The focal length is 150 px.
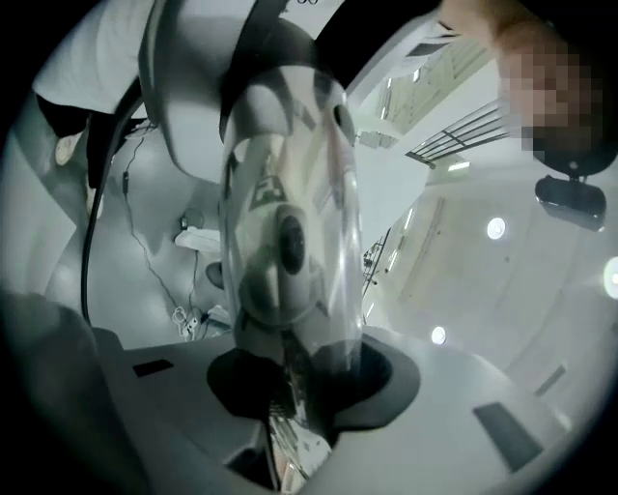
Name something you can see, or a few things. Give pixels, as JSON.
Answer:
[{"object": "chrome tube", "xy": [289, 223]}]

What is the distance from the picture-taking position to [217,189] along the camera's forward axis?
132.9cm

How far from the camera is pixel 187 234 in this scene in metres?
1.020

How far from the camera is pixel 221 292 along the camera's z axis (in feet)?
6.032

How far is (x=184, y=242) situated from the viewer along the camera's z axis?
100.8 cm
